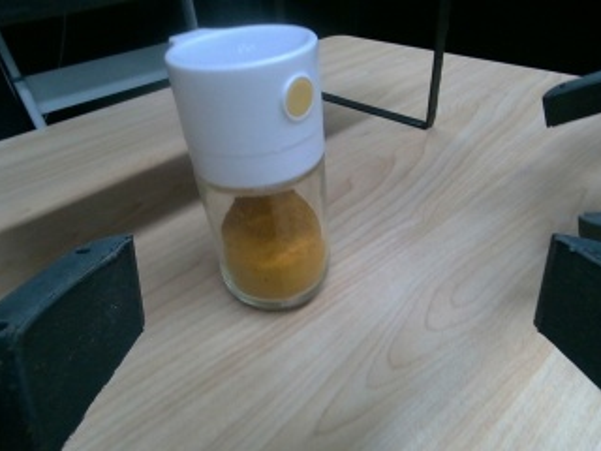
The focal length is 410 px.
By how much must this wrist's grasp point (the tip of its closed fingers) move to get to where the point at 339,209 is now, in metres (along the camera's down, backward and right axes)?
(-0.022, -0.263, 0.027)

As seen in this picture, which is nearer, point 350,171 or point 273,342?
point 273,342

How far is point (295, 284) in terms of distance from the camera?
10.32 inches

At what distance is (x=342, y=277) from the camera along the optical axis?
31.0 cm

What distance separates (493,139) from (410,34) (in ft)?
3.265

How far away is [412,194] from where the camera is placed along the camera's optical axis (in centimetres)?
38.7

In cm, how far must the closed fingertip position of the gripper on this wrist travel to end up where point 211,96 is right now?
10.7

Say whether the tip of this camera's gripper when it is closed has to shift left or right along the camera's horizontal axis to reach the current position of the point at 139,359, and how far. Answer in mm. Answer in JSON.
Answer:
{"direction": "left", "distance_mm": 113}

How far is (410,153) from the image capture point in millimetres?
448

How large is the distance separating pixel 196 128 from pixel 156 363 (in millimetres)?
155

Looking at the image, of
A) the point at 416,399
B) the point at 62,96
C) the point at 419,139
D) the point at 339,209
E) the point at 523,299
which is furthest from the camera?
the point at 62,96

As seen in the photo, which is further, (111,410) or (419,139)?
(419,139)

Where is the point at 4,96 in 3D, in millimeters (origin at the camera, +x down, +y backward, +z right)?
(-396, -1235, -909)

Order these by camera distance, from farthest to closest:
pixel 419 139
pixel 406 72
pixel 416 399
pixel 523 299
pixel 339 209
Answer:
pixel 406 72 → pixel 419 139 → pixel 339 209 → pixel 523 299 → pixel 416 399

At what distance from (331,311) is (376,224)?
0.104m

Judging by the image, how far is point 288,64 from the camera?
180mm

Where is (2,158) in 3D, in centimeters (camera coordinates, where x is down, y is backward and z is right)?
(-8.4, -50.4, -37.3)

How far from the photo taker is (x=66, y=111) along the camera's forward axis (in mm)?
1303

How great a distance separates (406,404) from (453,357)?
45mm

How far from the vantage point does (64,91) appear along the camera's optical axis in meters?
1.236

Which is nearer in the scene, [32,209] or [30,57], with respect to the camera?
[32,209]

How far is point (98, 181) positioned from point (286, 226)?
0.994 ft

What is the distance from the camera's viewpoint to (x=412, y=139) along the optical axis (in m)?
0.469

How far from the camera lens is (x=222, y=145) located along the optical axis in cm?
19.9

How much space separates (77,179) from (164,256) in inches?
7.42

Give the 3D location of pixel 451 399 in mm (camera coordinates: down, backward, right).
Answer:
(98, -229, 85)

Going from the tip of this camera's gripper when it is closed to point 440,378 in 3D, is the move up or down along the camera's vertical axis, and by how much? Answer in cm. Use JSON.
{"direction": "down", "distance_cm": 8.2}
